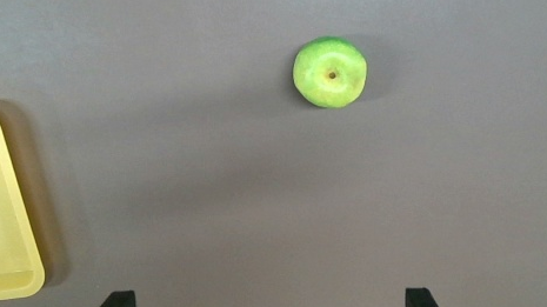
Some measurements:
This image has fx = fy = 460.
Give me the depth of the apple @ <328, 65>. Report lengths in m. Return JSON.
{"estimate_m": 0.489}
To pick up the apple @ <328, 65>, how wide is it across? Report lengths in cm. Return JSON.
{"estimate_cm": 7.9}
